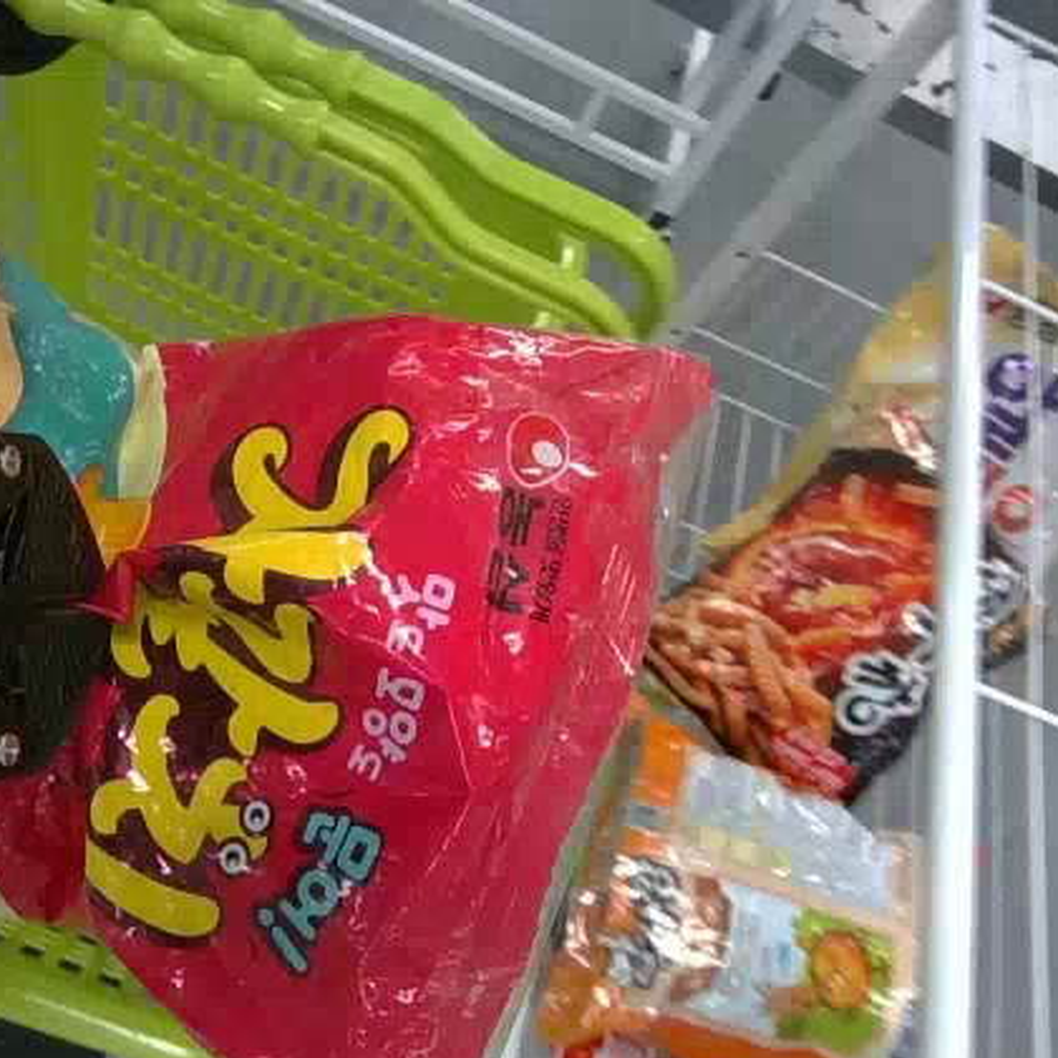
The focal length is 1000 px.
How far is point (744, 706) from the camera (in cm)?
53.6
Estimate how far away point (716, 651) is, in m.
0.536
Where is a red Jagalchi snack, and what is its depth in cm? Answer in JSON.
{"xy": [479, 545], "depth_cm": 17.5}
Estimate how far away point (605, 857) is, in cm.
47.9
